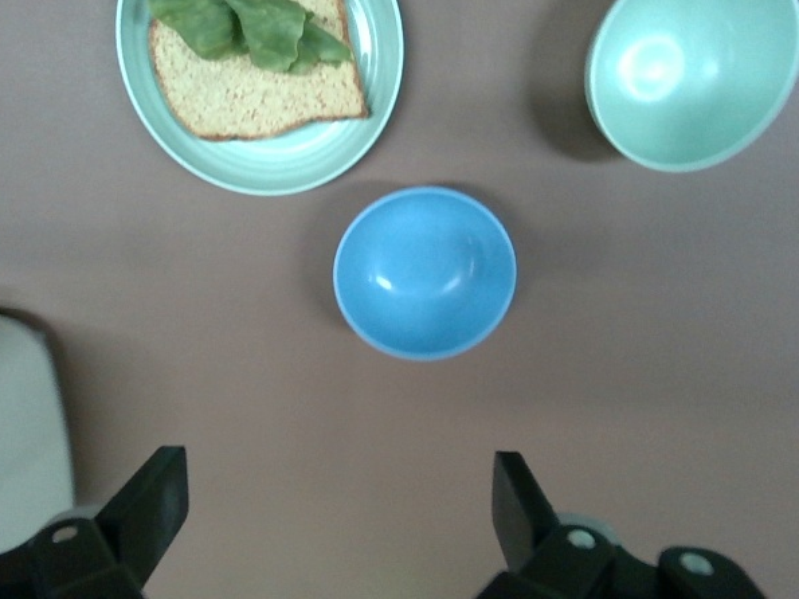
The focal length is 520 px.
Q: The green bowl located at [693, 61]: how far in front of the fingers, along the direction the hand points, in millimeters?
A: 227 millimeters
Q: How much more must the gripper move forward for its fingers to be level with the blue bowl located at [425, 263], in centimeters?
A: 27.1 centimeters
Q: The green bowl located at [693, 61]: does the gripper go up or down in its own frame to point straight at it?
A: Up
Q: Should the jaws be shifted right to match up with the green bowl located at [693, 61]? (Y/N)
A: Y
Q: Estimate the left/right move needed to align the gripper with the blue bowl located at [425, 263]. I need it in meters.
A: Right by 0.052 meters
